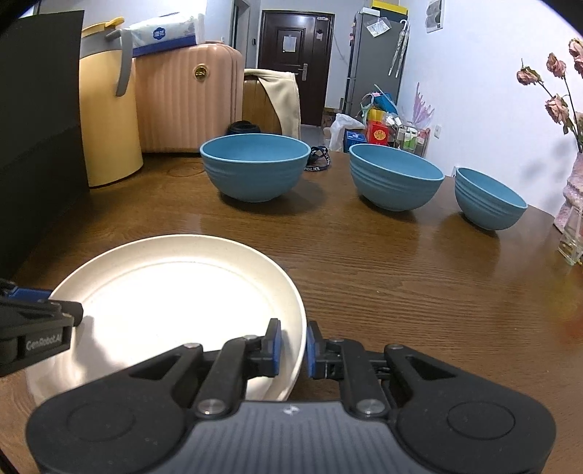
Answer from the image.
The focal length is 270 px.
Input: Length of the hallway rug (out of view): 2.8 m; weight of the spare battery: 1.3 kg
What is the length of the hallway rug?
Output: The hallway rug is 2.8 m long.
Input: What is the distance between the camera and the small bowl at pixel (488, 199)? (Unit: centimetres)
Output: About 32.7 centimetres.
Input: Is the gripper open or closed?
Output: The gripper is open.
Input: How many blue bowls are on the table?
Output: Three blue bowls
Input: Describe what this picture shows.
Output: A black gripper is at the near edge of a dark wooden table that holds a large white dish and some blue bowls, with a pink suitcase, a yellow container and a dark door further back.
Input: Next: the large bowl at pixel (255, 166) or the pink suitcase at pixel (186, 102), which is closer to the camera?
Output: It's the large bowl.
